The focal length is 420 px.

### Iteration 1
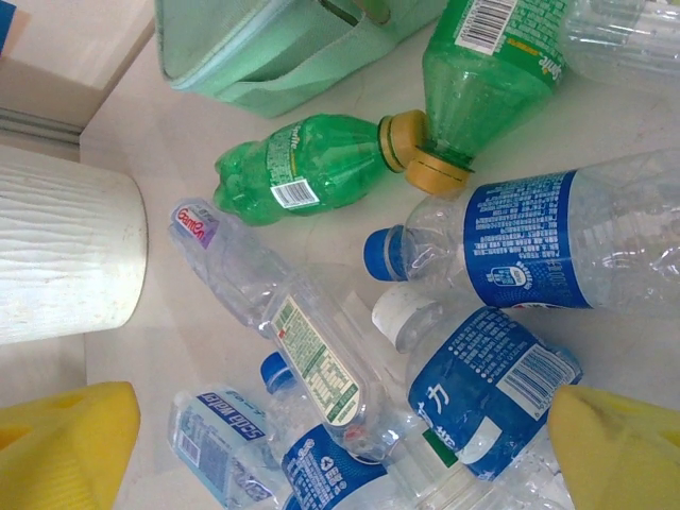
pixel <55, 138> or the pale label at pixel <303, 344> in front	The pale label at pixel <303, 344>.

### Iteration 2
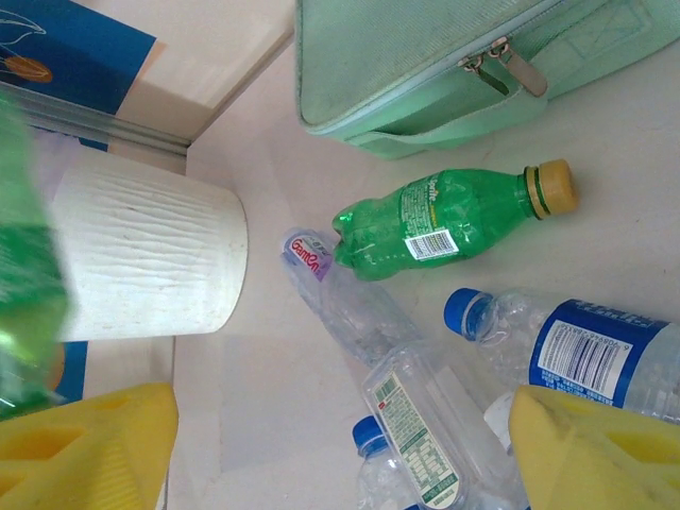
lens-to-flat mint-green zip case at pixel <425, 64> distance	231 mm.
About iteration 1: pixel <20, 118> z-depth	705 mm.
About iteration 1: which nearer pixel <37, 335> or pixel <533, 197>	Pixel <533, 197>.
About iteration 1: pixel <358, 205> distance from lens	287 mm.
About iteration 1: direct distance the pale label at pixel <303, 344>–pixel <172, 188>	330 mm.
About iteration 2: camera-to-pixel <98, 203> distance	439 mm.
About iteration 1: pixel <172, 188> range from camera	485 mm.
